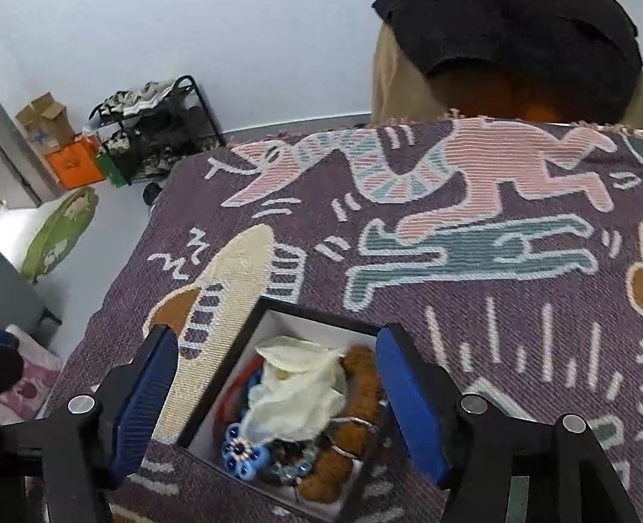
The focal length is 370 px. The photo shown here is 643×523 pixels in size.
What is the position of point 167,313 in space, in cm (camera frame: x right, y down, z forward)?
(-14.3, 5.1, 32.5)

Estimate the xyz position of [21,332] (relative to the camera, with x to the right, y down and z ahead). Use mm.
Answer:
(-1127, 297, 1058)

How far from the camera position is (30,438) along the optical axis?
6.0cm

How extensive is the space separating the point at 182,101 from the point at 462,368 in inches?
68.40

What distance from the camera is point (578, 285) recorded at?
250 millimetres

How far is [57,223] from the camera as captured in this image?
6.418 feet

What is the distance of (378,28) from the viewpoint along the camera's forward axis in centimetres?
133.7

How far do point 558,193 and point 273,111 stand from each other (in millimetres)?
1665

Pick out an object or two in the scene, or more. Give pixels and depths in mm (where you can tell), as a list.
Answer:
- black square box (351, 509)
- cream fabric flower (300, 394): 199 mm

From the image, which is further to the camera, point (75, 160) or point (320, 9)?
point (75, 160)

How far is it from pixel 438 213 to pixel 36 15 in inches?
91.99

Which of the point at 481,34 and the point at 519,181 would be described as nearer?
the point at 519,181

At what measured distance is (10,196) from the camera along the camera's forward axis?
7.260 ft

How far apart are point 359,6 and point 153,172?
53.64 inches

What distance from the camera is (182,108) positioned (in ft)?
5.22

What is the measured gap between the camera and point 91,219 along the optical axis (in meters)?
1.85

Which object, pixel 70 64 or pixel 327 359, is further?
pixel 70 64

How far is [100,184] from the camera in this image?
209.7 centimetres
